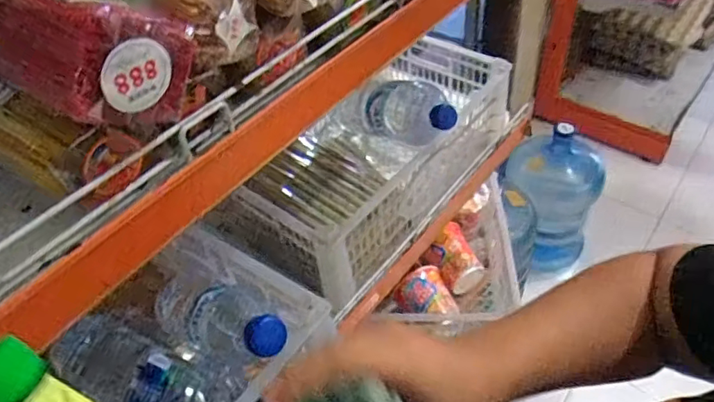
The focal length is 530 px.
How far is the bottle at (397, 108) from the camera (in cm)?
72.1
